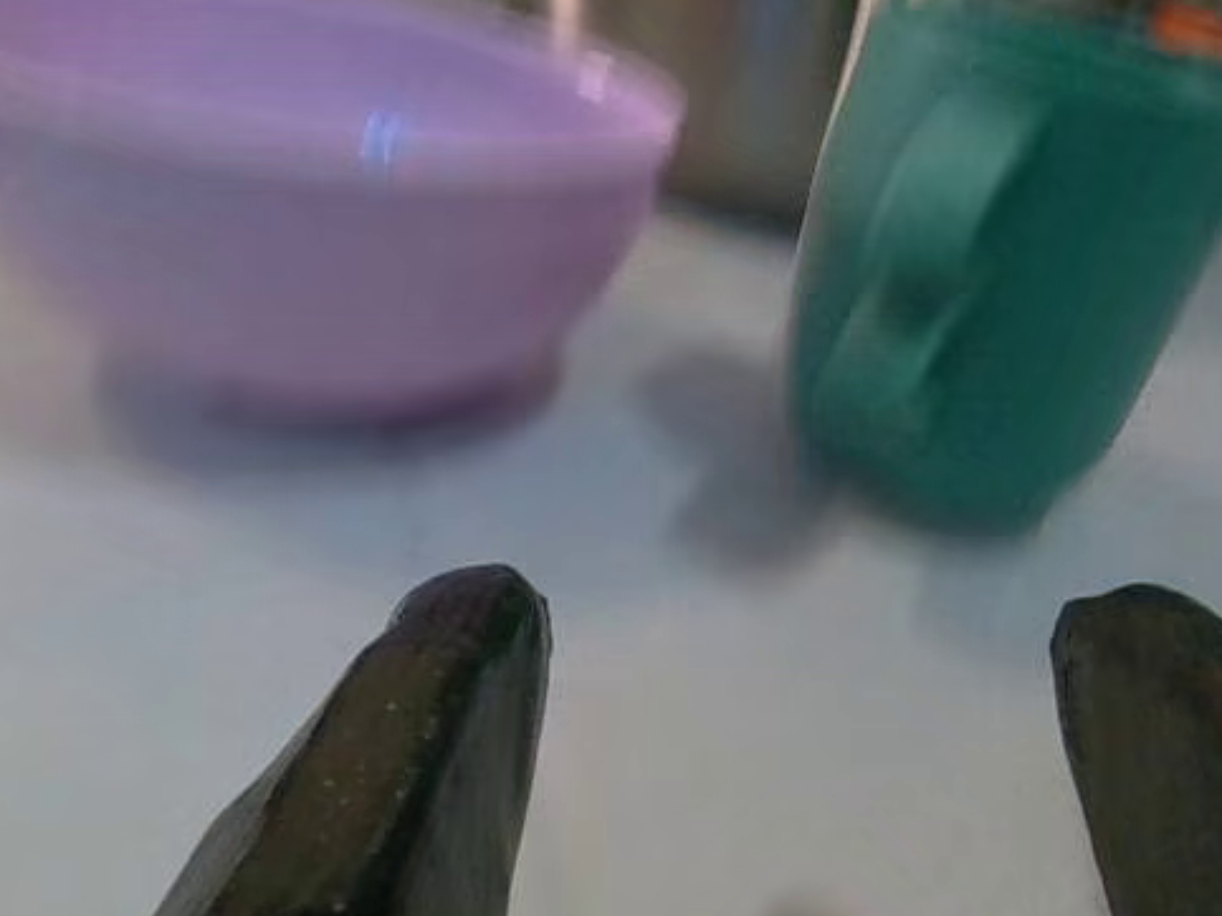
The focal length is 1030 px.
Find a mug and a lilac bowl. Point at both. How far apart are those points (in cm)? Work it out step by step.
Mug: at (993, 274), depth ≈ 16.6 cm
Lilac bowl: at (261, 198), depth ≈ 14.7 cm
Difference in the image plane ≈ 11.0 cm
Depth difference = 16.6 - 14.7 = 1.9 cm
Total distance = √(difference in the image plane² + depth difference²) = √(11.0² + 1.9²) = 11.2 cm
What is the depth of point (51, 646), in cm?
14.6
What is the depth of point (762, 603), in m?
0.18
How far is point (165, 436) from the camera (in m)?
0.19
